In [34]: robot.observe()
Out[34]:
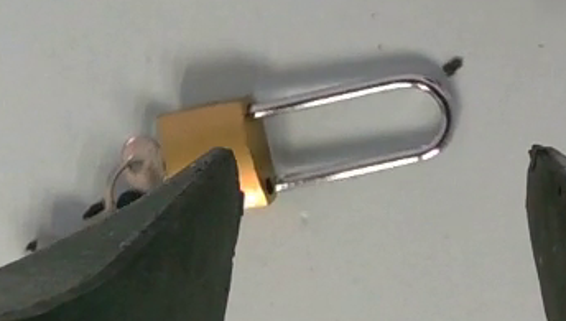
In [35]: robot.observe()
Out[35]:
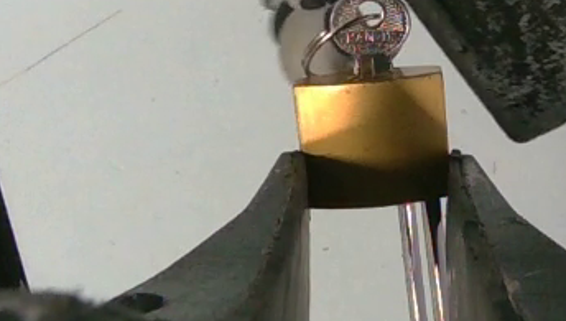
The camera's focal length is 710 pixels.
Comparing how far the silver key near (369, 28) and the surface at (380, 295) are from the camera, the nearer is the silver key near (369, 28).
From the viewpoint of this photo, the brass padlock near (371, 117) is 13.7 cm away.
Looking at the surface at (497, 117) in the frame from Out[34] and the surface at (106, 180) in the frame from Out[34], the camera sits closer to the surface at (497, 117) in the frame from Out[34].
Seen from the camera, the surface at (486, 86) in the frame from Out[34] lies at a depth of 17.5 cm.
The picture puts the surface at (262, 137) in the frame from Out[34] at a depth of 19.9 cm.
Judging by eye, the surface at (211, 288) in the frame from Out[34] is 12.8 cm from the camera.
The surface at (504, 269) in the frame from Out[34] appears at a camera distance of 18.6 cm.
